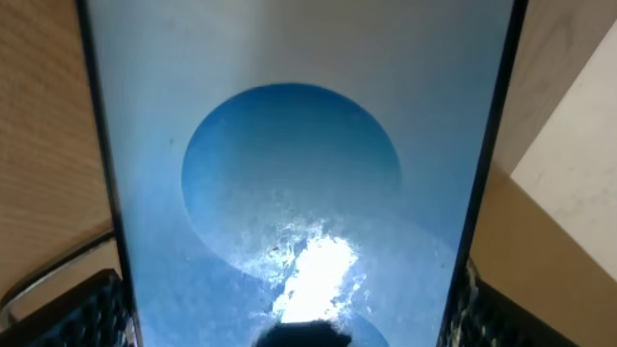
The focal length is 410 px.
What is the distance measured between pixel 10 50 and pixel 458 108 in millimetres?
111

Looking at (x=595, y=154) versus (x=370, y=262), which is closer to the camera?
(x=370, y=262)

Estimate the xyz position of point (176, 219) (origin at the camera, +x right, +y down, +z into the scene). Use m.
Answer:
(-0.027, 0.009, 0.081)

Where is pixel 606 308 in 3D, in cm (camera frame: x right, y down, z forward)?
(57.4, 26.0, 81.6)

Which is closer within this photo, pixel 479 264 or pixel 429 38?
pixel 429 38

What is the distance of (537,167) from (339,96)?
33.75 inches

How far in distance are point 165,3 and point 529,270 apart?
3.183ft

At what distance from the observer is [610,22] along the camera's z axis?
16.17 inches

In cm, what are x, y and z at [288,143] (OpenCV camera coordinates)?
(-0.4, -0.6, 7.5)

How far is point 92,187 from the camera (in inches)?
6.47

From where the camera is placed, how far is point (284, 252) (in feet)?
0.28

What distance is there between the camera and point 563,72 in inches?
18.49

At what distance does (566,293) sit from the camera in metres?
0.84

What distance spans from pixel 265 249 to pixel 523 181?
3.136 ft

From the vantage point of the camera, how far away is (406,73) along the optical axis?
71 mm

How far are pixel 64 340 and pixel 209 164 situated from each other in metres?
0.04

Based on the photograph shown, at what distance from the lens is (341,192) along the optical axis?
0.08 metres

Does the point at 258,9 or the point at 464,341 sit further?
the point at 464,341

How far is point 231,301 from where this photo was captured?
0.09 metres

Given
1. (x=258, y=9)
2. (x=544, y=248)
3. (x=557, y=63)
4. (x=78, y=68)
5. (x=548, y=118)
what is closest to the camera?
(x=258, y=9)

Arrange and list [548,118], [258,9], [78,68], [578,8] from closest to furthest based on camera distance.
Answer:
[258,9], [78,68], [578,8], [548,118]

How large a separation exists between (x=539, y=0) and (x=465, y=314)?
0.826 feet

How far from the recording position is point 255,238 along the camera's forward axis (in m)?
0.08
